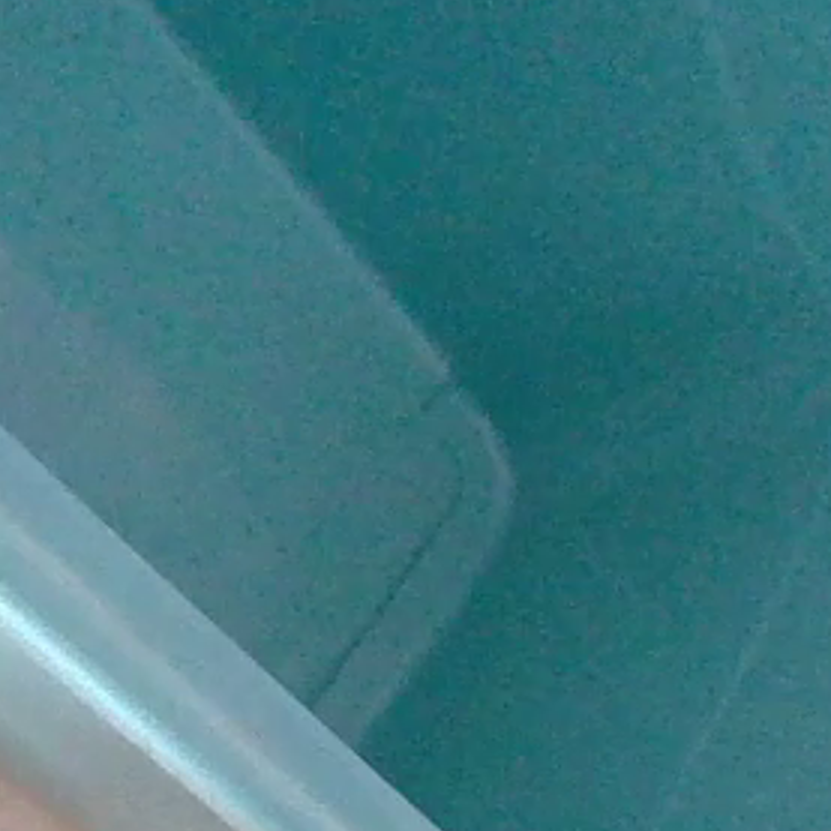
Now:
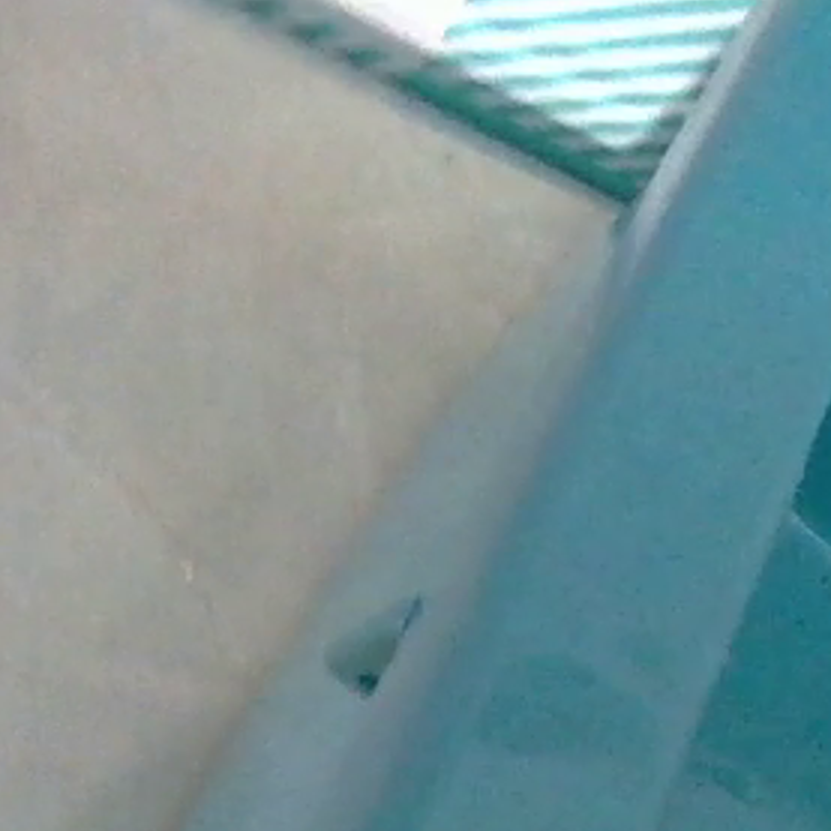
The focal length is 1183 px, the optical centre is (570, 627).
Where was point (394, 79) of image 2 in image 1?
out of view
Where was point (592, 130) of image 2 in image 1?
out of view
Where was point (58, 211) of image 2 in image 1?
out of view
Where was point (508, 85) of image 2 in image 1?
out of view
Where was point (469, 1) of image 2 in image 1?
out of view
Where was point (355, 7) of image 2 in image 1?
out of view
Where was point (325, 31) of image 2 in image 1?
out of view
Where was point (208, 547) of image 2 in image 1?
out of view
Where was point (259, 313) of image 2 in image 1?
out of view
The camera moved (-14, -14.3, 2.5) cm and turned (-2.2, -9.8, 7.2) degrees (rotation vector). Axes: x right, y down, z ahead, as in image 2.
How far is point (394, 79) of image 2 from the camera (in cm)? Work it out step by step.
Match in image 1: out of view, so can't triangulate
Depth by eye ≈ 28.3 cm
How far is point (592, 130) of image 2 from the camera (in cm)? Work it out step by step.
Match in image 1: out of view, so can't triangulate
Depth by eye ≈ 30.0 cm
